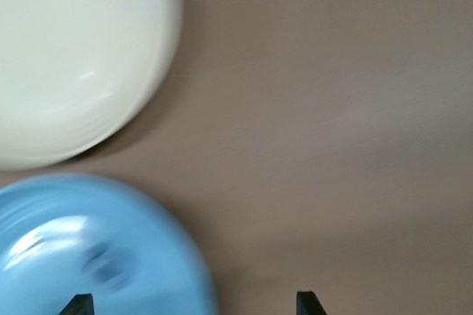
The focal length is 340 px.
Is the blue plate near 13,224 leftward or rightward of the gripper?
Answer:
I'm going with left.
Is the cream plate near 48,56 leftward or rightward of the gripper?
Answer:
I'm going with left.
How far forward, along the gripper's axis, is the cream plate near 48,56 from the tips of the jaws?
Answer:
Roughly 10.7 cm.
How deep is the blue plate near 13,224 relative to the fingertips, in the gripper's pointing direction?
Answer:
About 8.8 cm.
